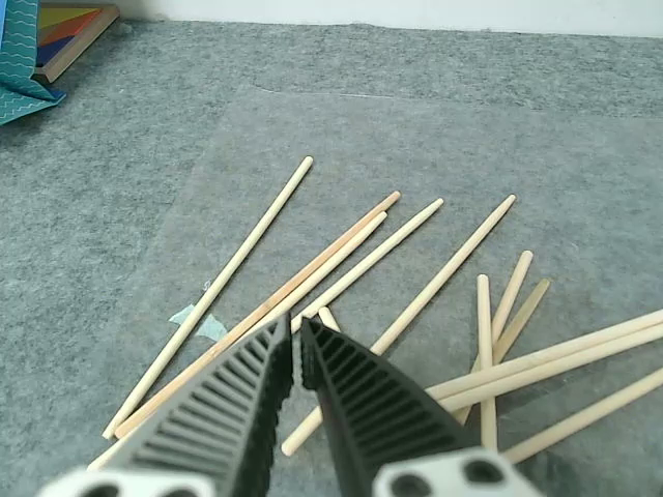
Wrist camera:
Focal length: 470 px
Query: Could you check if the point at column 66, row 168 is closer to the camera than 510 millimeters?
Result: yes
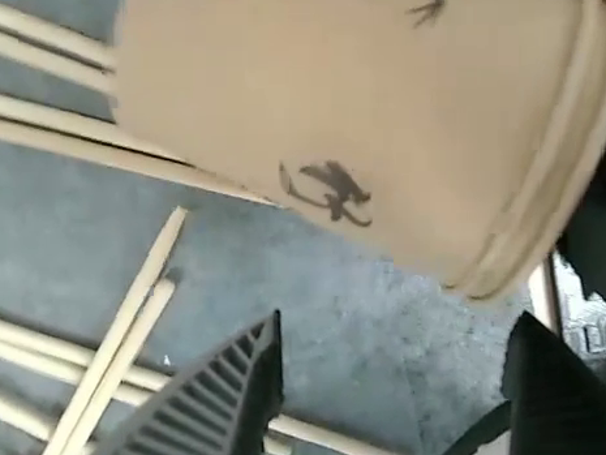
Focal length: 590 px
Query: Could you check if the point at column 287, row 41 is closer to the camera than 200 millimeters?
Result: yes
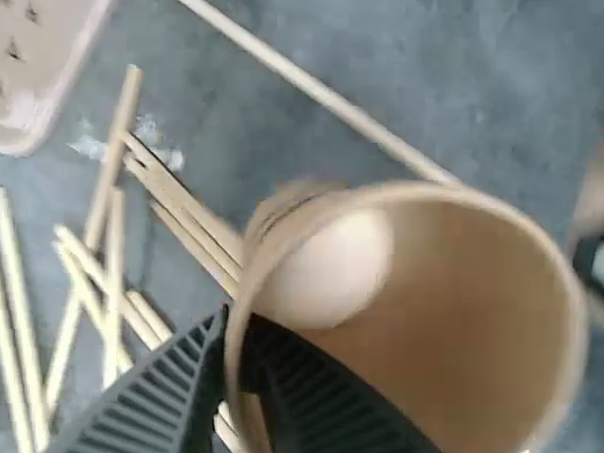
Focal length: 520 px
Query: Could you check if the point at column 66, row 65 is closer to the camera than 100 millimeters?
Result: no
